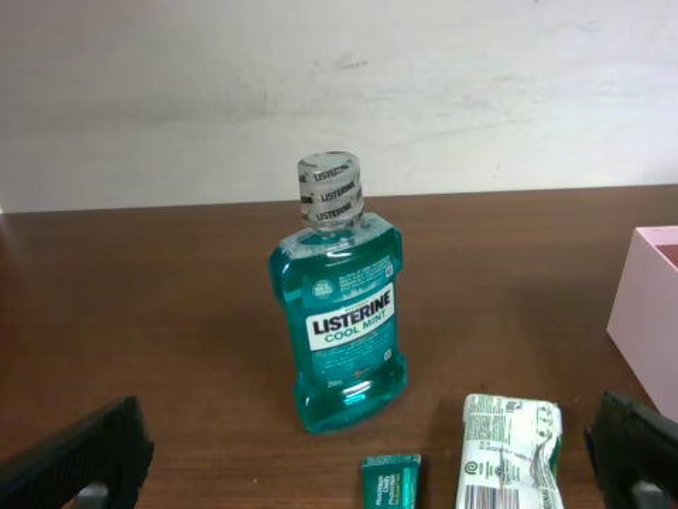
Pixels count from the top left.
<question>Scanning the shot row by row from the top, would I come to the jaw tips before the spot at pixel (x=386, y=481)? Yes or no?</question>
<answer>yes</answer>
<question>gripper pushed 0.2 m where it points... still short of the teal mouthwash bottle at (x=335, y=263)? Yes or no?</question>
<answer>no</answer>
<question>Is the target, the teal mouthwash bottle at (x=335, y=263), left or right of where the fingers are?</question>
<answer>left</answer>
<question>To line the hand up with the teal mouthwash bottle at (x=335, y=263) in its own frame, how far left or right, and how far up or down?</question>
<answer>0.019 m left, 0.036 m down</answer>
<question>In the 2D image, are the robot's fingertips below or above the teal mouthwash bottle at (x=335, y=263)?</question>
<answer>below</answer>
